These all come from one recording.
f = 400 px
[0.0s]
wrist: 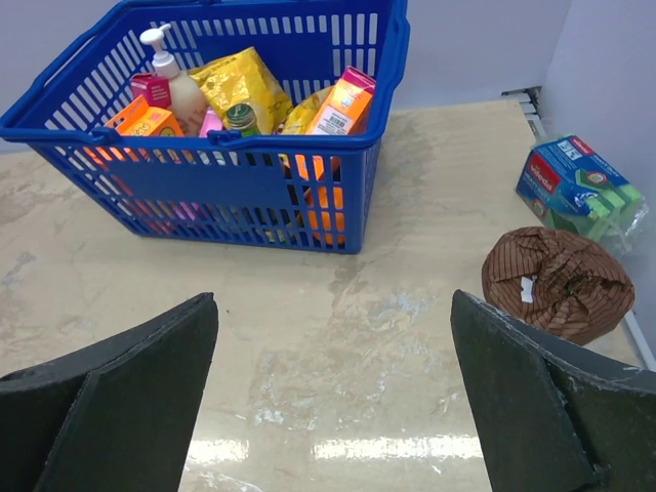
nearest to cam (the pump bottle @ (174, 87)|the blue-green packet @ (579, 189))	blue-green packet
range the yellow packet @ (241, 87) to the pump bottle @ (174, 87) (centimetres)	10.3
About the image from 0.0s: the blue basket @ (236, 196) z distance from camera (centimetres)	43.5
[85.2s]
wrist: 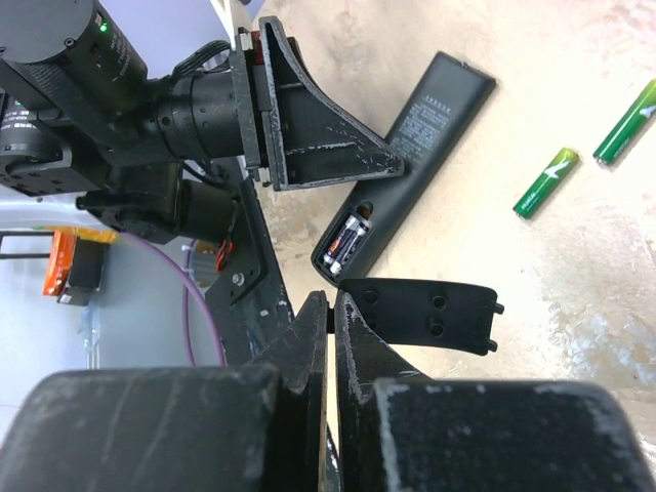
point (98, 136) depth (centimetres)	25.0
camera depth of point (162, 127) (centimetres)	25.8
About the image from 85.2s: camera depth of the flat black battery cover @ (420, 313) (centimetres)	14.3
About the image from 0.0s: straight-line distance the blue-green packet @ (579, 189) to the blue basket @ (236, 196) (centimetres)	37.3
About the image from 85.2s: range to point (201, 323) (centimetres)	48.1
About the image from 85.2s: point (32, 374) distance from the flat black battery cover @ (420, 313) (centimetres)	243.3
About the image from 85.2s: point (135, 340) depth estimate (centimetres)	61.9
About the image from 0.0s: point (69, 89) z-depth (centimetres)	46.5
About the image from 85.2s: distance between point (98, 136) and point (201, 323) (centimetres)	28.0
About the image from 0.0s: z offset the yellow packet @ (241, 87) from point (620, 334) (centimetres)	9.4
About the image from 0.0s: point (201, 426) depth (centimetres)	41.0
